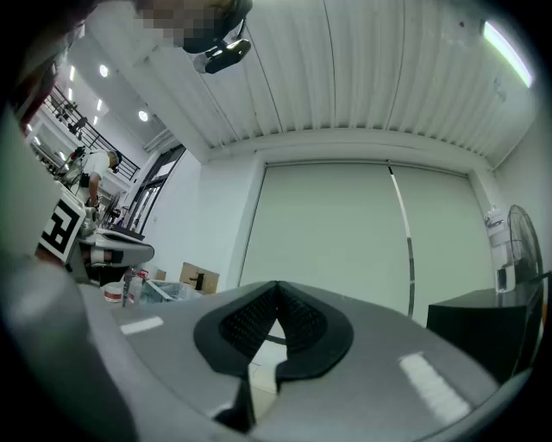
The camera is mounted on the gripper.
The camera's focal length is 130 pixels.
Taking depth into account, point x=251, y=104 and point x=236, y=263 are 1.9 m apart.
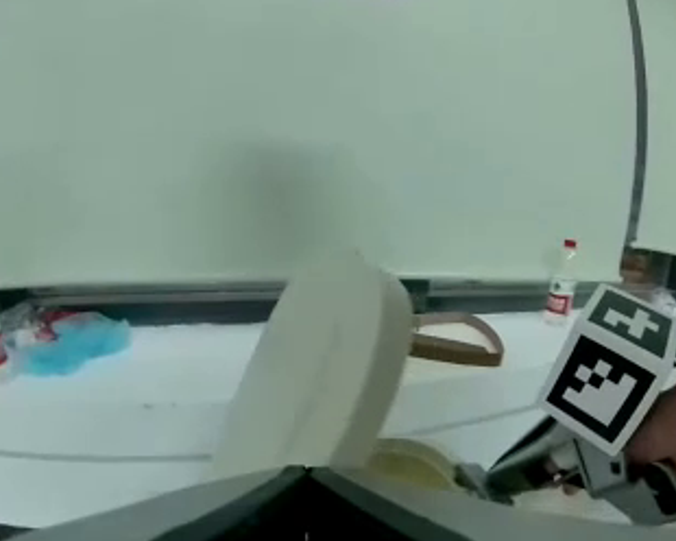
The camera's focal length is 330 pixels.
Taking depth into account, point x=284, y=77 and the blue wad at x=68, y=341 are 0.6 m apart.
